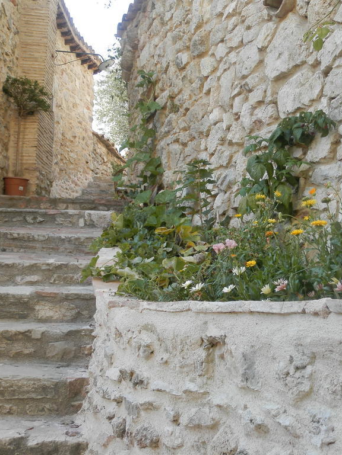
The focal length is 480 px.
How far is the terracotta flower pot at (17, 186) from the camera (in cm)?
635.2
